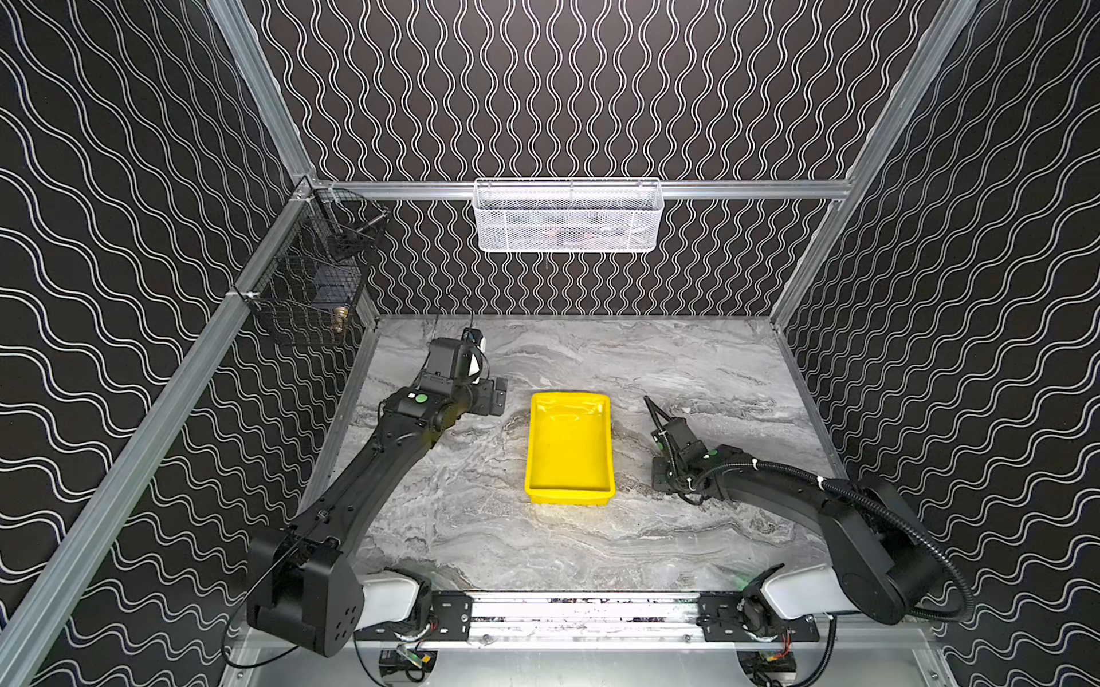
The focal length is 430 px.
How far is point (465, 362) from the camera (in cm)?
64.6
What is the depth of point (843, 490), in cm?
48.8
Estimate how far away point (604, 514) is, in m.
0.88
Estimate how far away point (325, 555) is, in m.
0.41
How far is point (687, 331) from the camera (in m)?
1.20
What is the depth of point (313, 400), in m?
0.98
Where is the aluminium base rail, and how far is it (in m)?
(646, 618), 0.774 m
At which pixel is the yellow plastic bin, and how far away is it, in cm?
(570, 460), 93.0 cm
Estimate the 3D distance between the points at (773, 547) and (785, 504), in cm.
38.1
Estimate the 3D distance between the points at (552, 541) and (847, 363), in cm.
76.8
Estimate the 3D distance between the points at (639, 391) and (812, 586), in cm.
57.4
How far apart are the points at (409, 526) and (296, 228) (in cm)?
64.0
